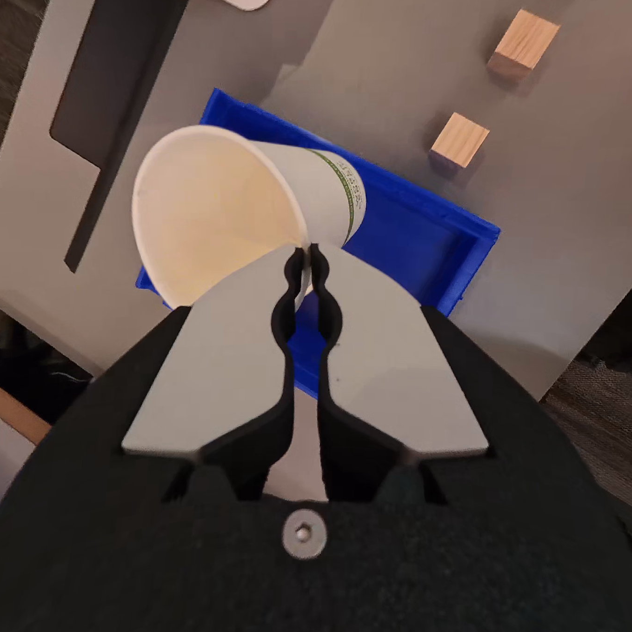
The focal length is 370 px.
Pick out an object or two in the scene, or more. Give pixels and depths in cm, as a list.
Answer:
- white paper cup (236, 209): 15.9 cm
- blue plastic bin (434, 238): 40.7 cm

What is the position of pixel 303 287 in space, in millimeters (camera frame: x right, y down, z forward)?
(-5, -12, 134)

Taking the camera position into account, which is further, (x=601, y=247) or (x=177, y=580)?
(x=601, y=247)

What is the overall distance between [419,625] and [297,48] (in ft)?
1.569

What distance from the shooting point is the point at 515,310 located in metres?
0.409

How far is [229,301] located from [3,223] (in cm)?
61.9

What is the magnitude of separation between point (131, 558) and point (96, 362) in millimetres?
574

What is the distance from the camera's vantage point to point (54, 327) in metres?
0.544

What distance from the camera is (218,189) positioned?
6.02 inches

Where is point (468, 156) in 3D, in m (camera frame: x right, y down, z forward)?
(0.145, -0.156, 0.346)

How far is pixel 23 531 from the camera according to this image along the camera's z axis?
0.056m

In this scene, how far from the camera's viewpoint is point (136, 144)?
451mm

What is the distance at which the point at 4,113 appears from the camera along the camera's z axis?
128.3 cm

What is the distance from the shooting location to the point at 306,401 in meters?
0.486

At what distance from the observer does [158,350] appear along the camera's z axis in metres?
0.083

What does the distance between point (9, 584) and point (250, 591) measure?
3.2 cm
